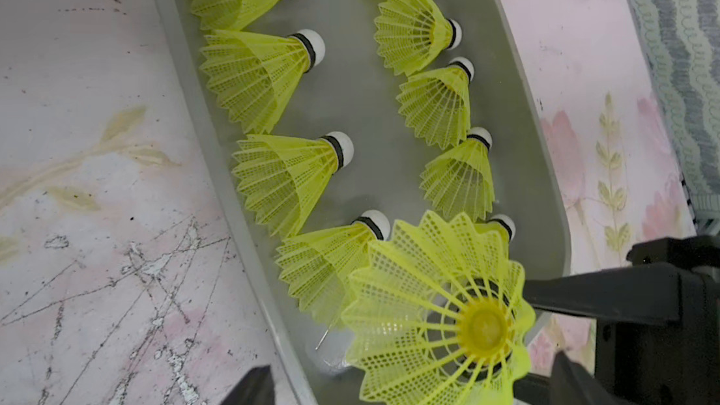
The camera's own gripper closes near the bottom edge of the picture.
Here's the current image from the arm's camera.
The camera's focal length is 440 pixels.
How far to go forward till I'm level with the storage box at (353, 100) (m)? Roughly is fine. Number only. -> 0.26
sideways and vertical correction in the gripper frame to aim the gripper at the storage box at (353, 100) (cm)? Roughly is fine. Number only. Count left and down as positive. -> [5, 4]
